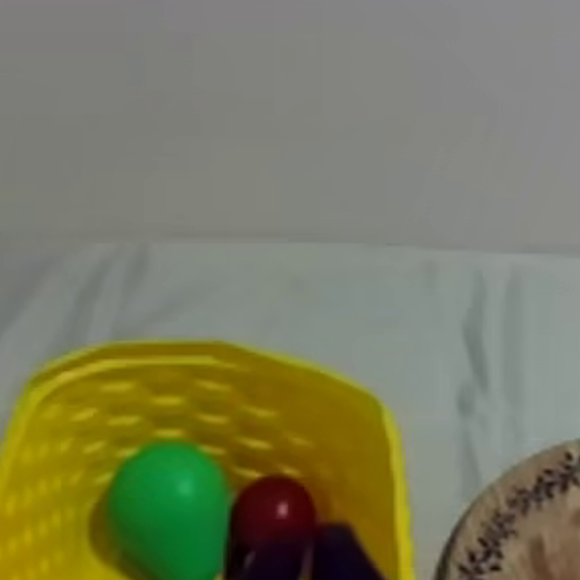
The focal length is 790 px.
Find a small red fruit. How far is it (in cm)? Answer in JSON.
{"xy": [268, 516], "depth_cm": 42.7}
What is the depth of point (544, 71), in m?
0.64
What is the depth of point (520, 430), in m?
0.55
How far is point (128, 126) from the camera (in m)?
0.68
